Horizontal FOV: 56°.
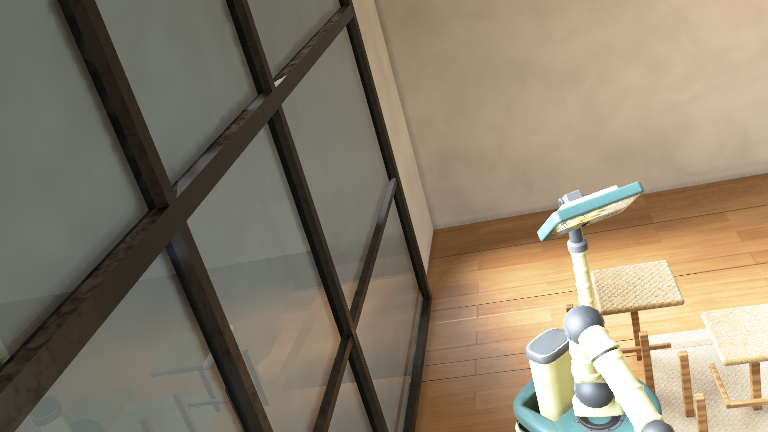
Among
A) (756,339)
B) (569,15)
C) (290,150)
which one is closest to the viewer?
(290,150)

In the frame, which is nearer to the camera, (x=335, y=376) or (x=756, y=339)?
(x=335, y=376)

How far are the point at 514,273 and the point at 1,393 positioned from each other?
429.8 cm

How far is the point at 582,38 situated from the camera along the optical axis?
17.462ft

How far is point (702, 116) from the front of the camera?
5.46 metres

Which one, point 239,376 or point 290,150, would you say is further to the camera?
point 290,150

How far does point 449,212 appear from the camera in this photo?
6093mm

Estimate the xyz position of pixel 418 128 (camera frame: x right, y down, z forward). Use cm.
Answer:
(27.4, -69.5, 579.7)

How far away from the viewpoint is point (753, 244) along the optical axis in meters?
4.79

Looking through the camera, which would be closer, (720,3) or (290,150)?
(290,150)

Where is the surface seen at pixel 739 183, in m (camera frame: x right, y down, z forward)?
(2.706, -0.247, 5.555)

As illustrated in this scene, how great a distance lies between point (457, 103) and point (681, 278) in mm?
2096

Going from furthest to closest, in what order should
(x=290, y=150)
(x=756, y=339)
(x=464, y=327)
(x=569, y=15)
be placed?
(x=569, y=15), (x=464, y=327), (x=756, y=339), (x=290, y=150)

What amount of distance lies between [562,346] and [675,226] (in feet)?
11.34

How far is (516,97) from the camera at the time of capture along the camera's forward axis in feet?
18.31

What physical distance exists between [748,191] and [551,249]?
1528 mm

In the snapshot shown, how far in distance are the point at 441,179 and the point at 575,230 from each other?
12.753 ft

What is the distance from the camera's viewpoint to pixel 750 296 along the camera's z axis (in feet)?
14.18

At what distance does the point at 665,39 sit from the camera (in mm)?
5250

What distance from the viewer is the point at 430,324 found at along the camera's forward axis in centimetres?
492.3

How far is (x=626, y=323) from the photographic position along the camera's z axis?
14.417 feet

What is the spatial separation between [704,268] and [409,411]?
214.4cm

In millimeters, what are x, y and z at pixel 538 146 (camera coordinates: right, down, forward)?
(1214, -546, 5734)
